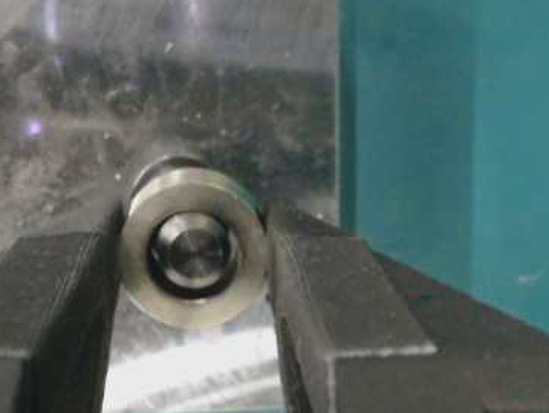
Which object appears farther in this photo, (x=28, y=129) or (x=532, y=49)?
(x=532, y=49)

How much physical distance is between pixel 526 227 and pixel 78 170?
0.113 m

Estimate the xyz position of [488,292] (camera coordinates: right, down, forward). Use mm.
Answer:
(53, 21, 251)

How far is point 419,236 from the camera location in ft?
0.807

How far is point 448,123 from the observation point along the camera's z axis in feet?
0.794

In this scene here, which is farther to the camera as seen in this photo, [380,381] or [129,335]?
[129,335]

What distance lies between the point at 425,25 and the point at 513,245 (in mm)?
59

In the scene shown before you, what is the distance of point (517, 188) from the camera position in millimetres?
248

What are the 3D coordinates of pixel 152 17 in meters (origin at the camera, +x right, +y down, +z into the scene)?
(-0.025, -0.039, 0.203)

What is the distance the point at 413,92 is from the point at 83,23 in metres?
0.082

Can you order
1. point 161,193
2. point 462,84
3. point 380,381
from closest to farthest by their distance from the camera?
point 380,381 → point 161,193 → point 462,84

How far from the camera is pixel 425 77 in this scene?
239 mm

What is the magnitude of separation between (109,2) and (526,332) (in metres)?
0.131

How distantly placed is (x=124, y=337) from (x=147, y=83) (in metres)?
0.054

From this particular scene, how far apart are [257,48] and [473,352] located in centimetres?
12.7

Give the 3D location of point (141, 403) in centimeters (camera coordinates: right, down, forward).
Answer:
(-2.9, 4.3, 21.6)

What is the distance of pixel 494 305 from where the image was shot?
0.252 m

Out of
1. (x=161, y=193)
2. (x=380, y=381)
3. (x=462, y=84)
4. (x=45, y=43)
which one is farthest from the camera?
(x=462, y=84)

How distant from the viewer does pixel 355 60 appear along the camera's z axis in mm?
236

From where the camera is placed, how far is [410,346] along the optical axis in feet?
0.305

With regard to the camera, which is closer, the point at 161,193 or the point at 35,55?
the point at 161,193

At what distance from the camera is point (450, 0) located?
0.237 m

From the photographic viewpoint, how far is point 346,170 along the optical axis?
240 mm
